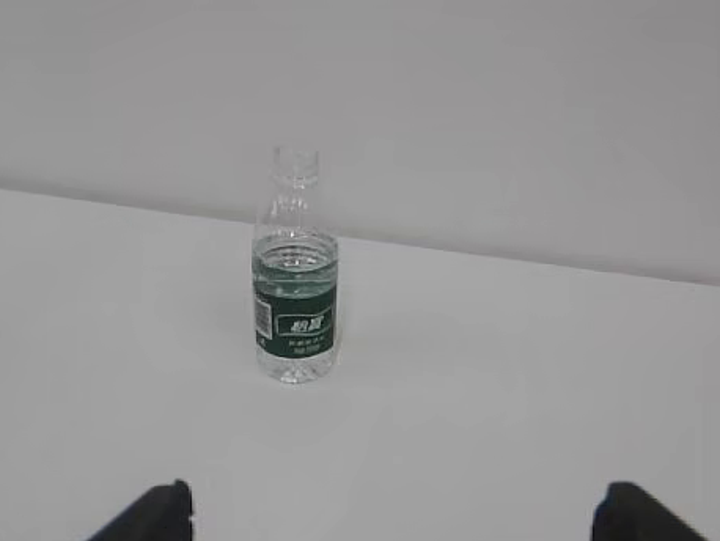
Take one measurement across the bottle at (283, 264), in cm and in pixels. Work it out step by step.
Real span ~ 5.7 cm
Edge pixels: (252, 264), (337, 264)
Span in pixels = 337 - 252 = 85 px
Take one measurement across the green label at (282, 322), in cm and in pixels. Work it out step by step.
Real span ~ 5.6 cm
Edge pixels: (255, 322), (334, 322)
Span in pixels = 334 - 255 = 79 px
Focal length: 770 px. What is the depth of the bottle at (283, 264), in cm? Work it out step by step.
Distance from the camera = focal length * real span / span in pixels = 770 * 5.7 / 85 = 51.6 cm
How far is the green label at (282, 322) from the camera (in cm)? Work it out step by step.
Distance from the camera = focal length * real span / span in pixels = 770 * 5.6 / 79 = 54.6 cm
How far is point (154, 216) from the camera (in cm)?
74.9
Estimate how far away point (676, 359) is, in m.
0.642
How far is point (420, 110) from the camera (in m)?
0.689
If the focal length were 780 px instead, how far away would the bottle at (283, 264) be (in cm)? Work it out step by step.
Distance from the camera = focal length * real span / span in pixels = 780 * 5.7 / 85 = 52.3 cm
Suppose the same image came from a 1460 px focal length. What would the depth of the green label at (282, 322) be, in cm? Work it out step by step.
Distance from the camera = focal length * real span / span in pixels = 1460 * 5.6 / 79 = 103.5 cm
